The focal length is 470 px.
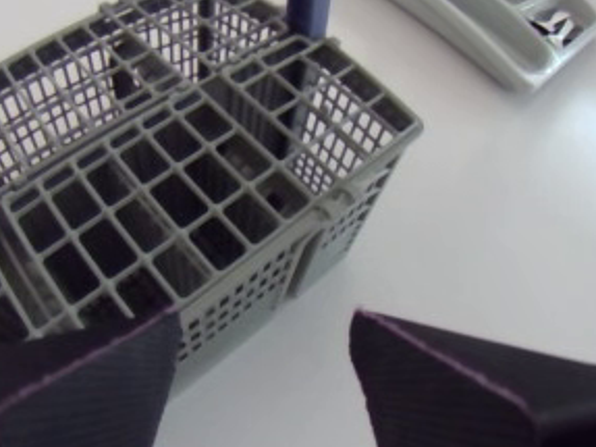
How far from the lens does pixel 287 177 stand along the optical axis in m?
0.17

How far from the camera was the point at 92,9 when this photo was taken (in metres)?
0.37

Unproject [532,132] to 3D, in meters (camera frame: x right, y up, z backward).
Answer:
(0.210, 0.078, -0.377)

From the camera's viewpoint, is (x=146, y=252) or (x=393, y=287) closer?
(x=146, y=252)

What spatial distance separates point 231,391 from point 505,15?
429 millimetres

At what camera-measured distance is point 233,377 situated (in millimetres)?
241

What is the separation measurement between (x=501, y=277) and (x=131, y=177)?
248 millimetres

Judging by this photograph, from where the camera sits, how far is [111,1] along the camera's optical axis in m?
0.38

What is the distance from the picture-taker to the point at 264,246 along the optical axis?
149 millimetres

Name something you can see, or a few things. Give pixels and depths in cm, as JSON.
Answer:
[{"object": "grey plastic grid basket", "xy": [142, 175], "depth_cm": 16.5}]

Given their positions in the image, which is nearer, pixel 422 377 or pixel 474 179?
pixel 422 377

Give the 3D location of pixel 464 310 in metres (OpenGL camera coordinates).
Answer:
(0.105, -0.055, -0.282)

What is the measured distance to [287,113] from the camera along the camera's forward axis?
0.19m

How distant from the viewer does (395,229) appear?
30.3cm

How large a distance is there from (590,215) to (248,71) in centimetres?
31.3

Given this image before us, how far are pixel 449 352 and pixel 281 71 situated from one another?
0.503 ft

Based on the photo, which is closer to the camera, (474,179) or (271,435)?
(271,435)

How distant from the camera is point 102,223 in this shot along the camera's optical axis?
5.70 inches
